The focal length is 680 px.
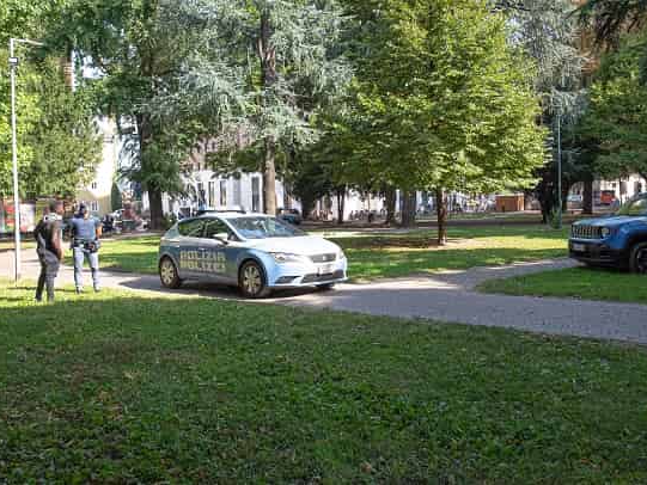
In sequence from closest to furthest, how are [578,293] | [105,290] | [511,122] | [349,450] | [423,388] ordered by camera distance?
[349,450]
[423,388]
[578,293]
[105,290]
[511,122]

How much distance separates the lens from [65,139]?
34.4 metres

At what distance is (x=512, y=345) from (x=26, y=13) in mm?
17697

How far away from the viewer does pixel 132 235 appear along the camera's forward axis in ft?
135

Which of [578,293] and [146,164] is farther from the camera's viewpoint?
[146,164]

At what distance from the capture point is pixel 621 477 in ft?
13.0

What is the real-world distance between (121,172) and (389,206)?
1742 cm

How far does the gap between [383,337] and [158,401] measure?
3170 millimetres

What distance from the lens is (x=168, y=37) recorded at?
30.3 meters

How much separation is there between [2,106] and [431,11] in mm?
13552

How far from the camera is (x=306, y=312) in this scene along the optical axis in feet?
33.7

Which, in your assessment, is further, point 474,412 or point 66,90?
point 66,90

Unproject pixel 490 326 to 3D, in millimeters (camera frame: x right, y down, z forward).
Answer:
(2188, 1102, 8752)

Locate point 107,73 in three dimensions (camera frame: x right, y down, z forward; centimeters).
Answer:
(-1304, -1021, 4149)

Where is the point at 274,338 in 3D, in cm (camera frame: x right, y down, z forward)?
(-58, 115, 810)

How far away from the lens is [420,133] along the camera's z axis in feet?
68.1

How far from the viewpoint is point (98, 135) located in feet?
126

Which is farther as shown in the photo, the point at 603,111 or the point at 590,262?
the point at 603,111

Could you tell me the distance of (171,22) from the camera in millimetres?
27546

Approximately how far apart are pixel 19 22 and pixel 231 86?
29.2ft

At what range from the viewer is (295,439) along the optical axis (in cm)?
474

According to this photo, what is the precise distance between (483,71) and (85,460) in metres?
19.5

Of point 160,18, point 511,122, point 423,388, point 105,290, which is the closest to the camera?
point 423,388
